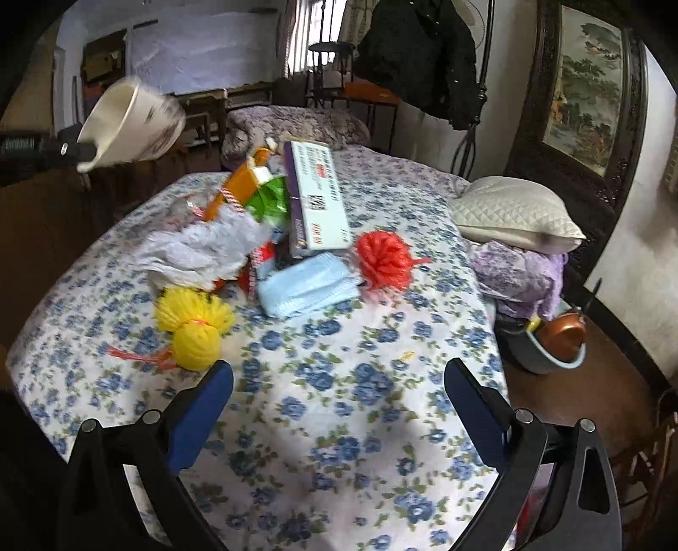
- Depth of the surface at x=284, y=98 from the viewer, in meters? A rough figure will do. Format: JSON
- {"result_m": 2.55}
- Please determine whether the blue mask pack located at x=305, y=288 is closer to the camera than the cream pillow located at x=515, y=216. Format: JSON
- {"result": true}
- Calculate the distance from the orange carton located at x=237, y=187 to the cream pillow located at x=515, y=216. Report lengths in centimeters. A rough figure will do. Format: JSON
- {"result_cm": 52}
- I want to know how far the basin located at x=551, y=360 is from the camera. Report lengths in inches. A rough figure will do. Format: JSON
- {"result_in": 23}
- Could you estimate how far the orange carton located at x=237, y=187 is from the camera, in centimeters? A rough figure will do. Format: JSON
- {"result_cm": 21}
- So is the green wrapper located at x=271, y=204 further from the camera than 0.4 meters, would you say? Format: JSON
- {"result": false}
